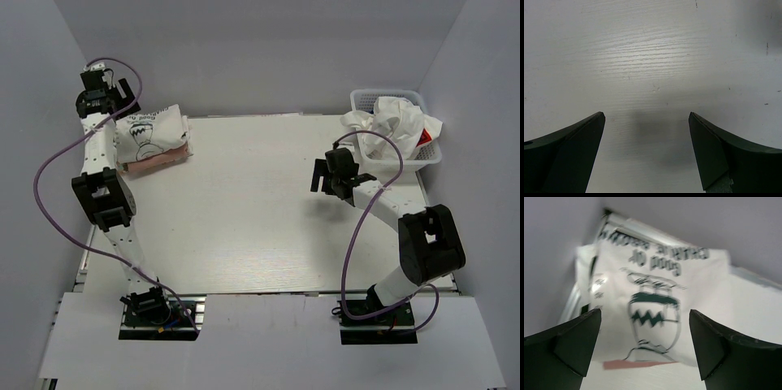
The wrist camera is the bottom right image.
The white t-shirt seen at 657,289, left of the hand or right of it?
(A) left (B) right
(B)
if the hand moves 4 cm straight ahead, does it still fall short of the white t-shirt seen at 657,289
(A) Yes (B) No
(A)
